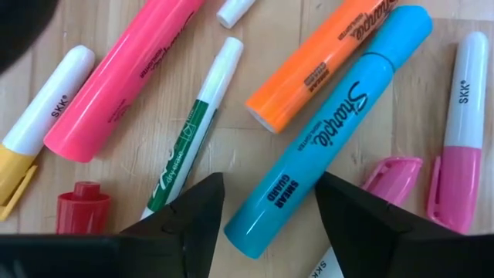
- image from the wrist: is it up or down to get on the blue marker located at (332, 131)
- Up
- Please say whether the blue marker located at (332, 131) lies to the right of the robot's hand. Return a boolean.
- True
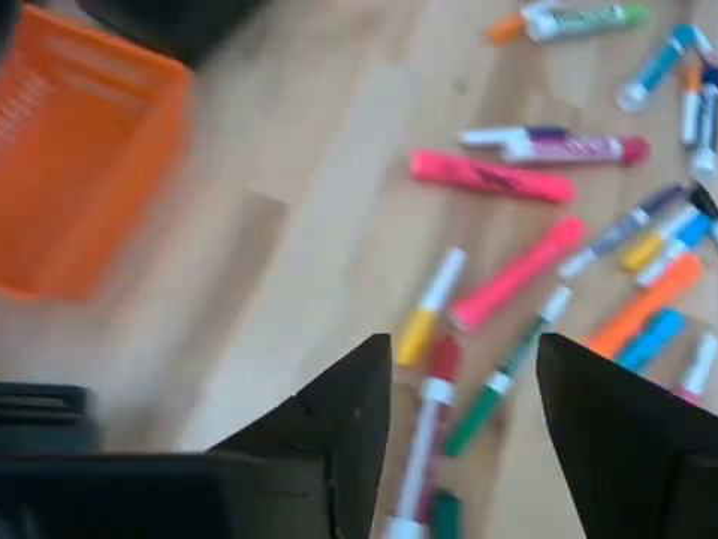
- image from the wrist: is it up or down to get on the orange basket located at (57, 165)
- Up
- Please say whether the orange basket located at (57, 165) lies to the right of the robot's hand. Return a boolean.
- False
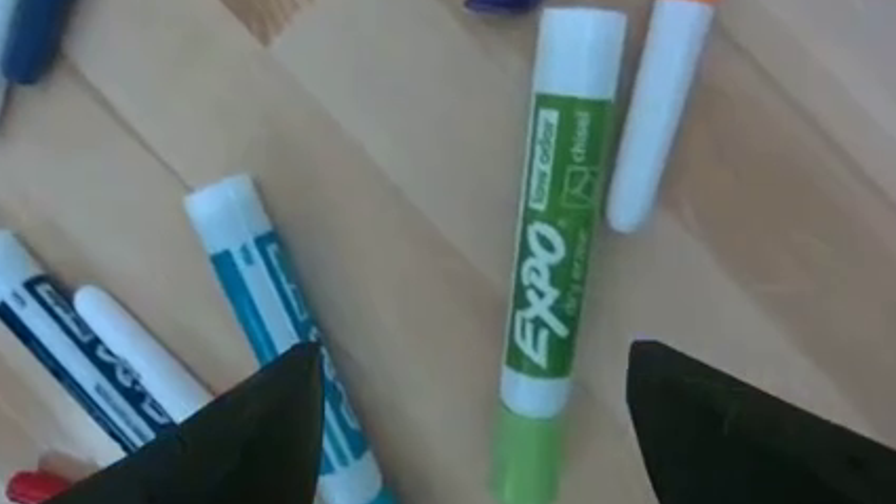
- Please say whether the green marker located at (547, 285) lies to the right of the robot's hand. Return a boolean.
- True
